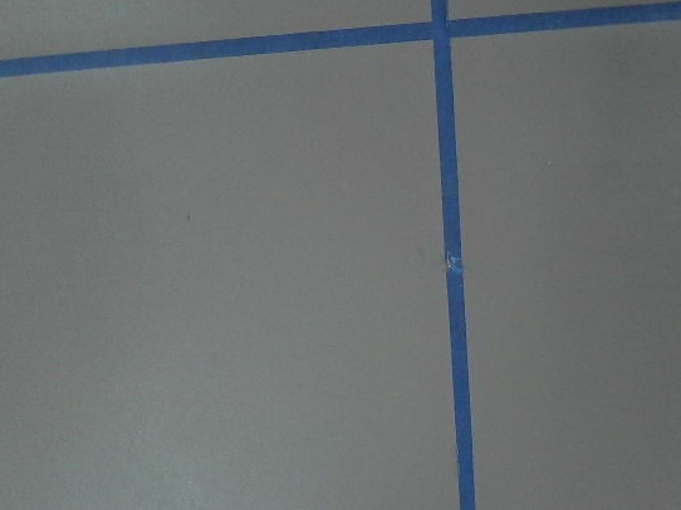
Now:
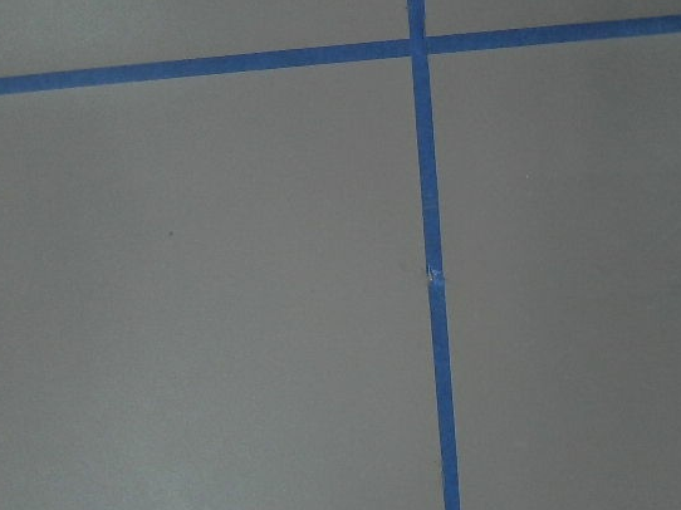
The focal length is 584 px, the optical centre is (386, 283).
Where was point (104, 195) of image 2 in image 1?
[122, 177]
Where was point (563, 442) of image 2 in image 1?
[580, 433]
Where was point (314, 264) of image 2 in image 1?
[332, 249]
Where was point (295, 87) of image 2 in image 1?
[315, 70]
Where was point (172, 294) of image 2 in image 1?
[189, 278]
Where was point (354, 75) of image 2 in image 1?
[375, 59]
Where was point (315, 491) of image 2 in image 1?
[330, 478]
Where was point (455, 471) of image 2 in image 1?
[470, 460]
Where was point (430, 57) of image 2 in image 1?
[452, 40]
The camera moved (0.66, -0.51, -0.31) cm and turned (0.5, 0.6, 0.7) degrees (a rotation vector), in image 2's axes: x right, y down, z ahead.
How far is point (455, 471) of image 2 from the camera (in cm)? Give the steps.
Same point in image 1: (470, 460)
Lens distortion: small
Corrected for the turn = (470, 460) rotated by (-0.5, -0.6, -0.7) degrees = (466, 464)
Shift in x = 466 − 455 = 11 px
Pixels from centre = 466 − 386 = 80 px
Depth = (focal length × move right − pixels from centre × move ahead) / shift = (584 × 0.66 − 80 × (-0.31)) / 11 = (385.44 − (-24.8)) / 11 = 410.24 / 11 = 37.3 cm
